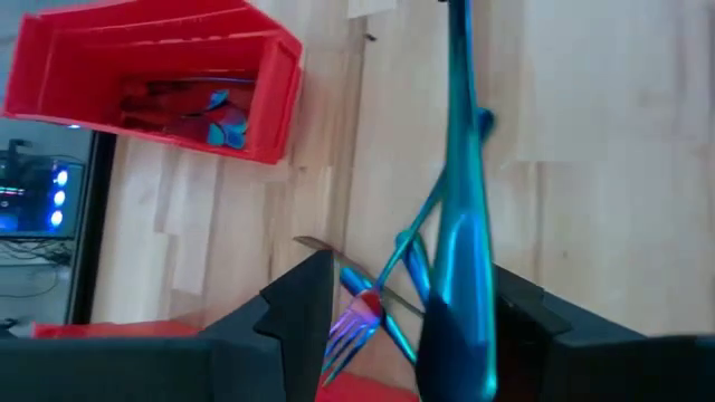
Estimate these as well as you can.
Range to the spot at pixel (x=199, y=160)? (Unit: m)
0.358 meters
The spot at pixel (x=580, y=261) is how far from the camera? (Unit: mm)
197 millimeters
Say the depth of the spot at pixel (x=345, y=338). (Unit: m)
0.253 meters
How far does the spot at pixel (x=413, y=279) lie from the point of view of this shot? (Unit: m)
0.239 meters
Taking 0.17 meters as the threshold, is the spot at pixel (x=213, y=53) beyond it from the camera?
yes
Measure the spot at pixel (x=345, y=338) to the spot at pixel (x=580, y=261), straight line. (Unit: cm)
15.6 centimeters
